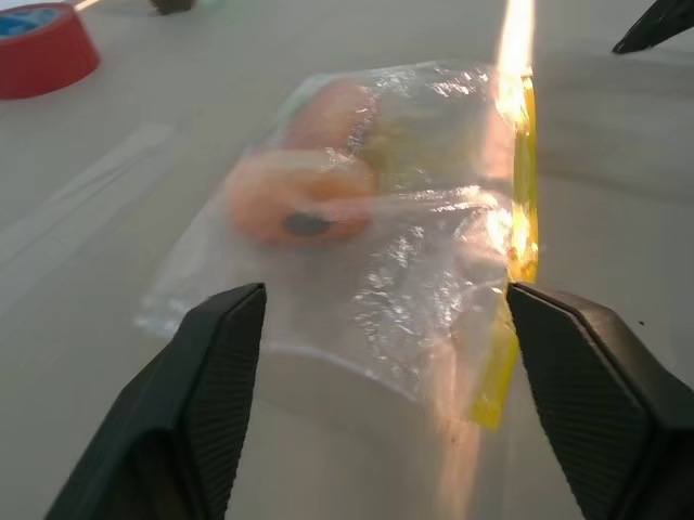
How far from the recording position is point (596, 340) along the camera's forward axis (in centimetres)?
6.8

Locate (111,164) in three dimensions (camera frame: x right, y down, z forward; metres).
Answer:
(-0.170, -0.070, 0.305)

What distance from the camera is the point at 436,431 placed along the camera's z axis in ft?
0.48

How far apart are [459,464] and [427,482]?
0.01 m

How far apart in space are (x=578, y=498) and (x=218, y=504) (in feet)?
0.19

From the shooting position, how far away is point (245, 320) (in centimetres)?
8.4

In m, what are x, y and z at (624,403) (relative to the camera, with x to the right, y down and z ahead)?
(0.039, 0.020, 0.060)

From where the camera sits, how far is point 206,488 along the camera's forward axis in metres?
0.06

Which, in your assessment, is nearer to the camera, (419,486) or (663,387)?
(663,387)

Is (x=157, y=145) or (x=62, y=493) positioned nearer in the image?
(x=62, y=493)

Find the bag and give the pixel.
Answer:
(378, 250)

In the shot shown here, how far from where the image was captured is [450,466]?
0.469ft

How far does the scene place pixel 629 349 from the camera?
2.58 inches

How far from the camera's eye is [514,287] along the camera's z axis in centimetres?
9.6

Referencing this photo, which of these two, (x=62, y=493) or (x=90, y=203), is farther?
(x=90, y=203)

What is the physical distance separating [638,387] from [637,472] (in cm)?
1.2

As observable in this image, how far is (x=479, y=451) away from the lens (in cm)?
14.5

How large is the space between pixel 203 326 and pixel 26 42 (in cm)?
50.0

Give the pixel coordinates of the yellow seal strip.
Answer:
(518, 216)
